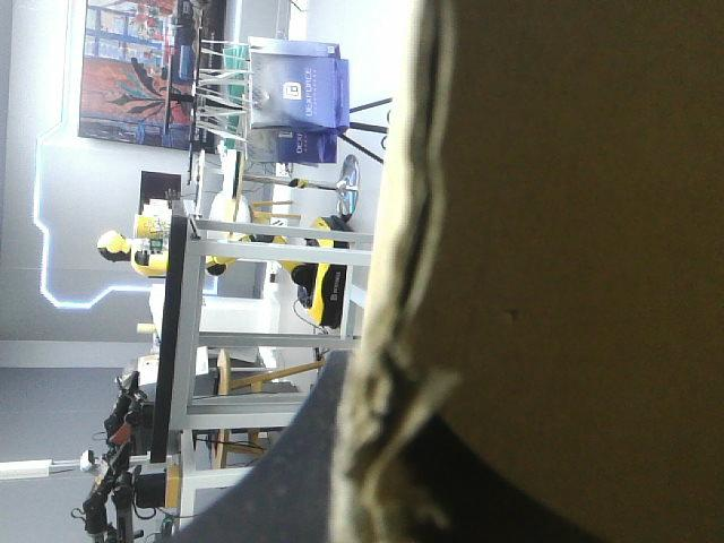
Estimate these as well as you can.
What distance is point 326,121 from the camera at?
~2656 mm
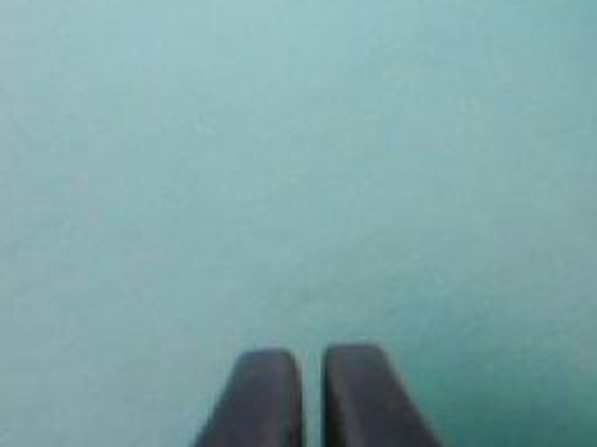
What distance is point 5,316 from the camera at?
~346 mm
